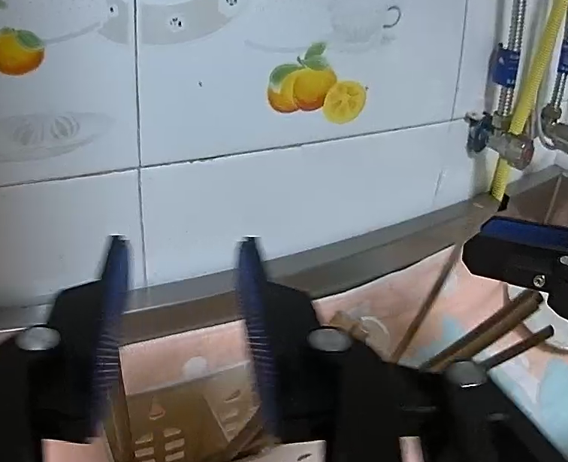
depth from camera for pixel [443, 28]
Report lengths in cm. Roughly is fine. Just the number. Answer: 40
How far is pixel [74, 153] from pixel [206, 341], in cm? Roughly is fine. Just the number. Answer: 20
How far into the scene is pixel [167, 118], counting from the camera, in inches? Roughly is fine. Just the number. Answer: 12
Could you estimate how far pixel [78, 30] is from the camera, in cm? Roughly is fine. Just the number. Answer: 24
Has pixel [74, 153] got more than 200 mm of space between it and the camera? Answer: Yep.
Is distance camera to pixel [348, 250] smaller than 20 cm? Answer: Nope.
